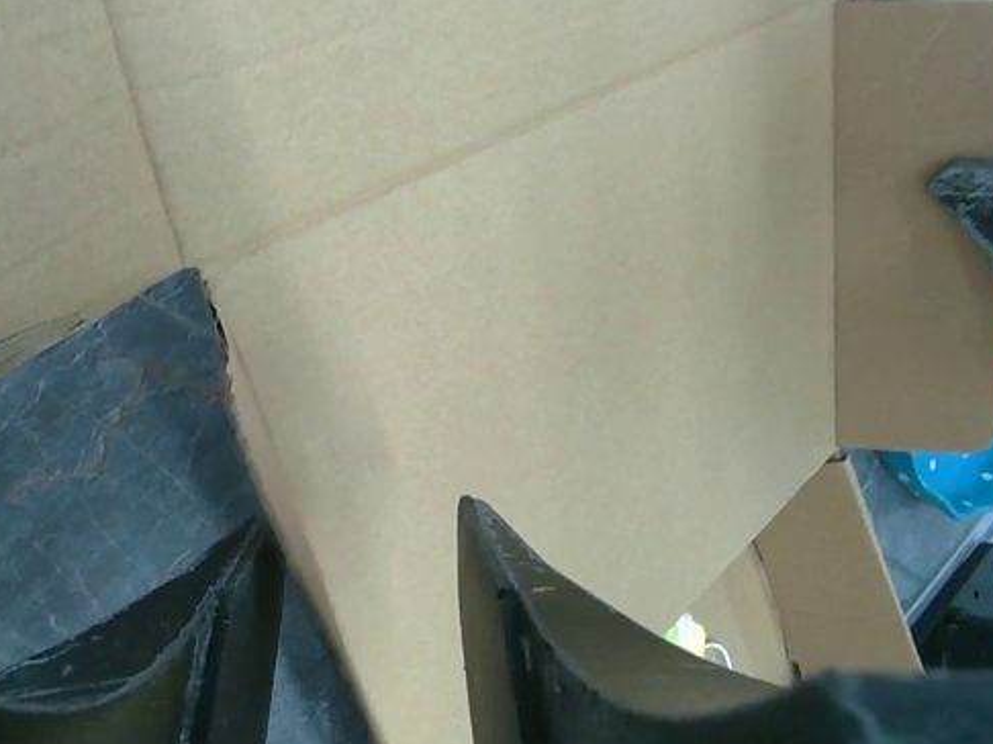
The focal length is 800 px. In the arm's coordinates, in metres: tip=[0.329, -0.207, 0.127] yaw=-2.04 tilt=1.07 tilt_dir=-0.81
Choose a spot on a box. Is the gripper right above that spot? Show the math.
Box: pixel (556, 221)
Where the gripper would land: (305, 516)
Offset right in the picture ≈ 0.068 m
Offset up in the picture ≈ 0.075 m
Picture right, in the arm's axes = (cos(yaw), sin(yaw)) = (cos(-2.04), sin(-2.04)) = (-0.452, -0.892)
Picture up, in the arm's axes = (-sin(yaw), cos(yaw)) = (0.892, -0.452)
Move = offset right × picture right + offset up × picture up = 0.068 × (-0.452, -0.892) + 0.075 × (0.892, -0.452) = (0.036, -0.095) m
New position = tip + move = (0.329, -0.207) + (0.036, -0.095) = (0.365, -0.302) m
Length of the move = √(0.036² + (-0.095)²) = 0.102 m
Lined up (within 0.02 m)? 0.102 ≥ 0.02, so no
